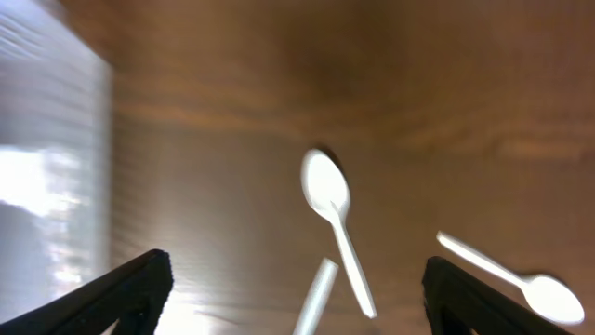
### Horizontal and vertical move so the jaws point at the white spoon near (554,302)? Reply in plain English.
I'd say 0.271 m right and 0.189 m down.

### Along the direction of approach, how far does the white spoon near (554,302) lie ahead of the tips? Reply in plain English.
0.157 m forward.

